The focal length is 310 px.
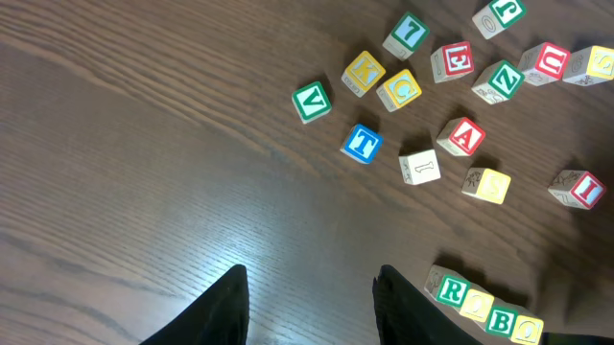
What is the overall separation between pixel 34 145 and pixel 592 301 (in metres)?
0.643

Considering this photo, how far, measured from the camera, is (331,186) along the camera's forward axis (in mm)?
339

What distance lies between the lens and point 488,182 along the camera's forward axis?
315 millimetres

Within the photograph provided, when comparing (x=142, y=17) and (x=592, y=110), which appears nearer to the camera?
(x=142, y=17)

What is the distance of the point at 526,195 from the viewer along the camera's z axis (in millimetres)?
348

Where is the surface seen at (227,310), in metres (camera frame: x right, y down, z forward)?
(-0.019, 0.033, 0.074)

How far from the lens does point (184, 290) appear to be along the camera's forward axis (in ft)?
1.112

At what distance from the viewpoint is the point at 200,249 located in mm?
337

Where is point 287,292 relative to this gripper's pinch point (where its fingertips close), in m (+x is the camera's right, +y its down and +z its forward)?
(-0.023, 0.099, 0.248)

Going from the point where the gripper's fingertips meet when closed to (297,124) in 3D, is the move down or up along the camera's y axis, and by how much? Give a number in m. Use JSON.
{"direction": "up", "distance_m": 0.086}

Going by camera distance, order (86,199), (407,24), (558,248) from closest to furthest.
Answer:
(407,24) < (86,199) < (558,248)

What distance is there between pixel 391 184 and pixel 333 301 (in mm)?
145

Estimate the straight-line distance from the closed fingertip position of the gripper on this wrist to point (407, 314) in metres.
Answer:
0.036

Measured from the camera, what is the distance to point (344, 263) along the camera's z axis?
0.344 metres

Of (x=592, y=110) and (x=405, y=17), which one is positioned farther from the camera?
(x=592, y=110)

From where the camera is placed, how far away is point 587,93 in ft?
1.132

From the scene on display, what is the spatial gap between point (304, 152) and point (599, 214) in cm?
34.4

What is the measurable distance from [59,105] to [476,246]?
47.6 cm

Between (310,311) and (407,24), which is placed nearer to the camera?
(407,24)

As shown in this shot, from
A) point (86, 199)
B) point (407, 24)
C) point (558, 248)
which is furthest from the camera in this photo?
point (558, 248)

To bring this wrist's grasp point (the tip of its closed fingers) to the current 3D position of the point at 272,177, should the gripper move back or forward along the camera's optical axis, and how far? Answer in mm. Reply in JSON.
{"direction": "forward", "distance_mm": 241}

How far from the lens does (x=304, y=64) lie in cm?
33.1

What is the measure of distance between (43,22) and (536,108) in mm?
535

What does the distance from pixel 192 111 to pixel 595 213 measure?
46.4 centimetres

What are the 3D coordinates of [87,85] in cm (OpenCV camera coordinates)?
(-23.2, -9.2, 32.3)

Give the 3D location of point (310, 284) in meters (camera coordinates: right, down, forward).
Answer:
(0.001, 0.123, 0.344)

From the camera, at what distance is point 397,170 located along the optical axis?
34.1cm
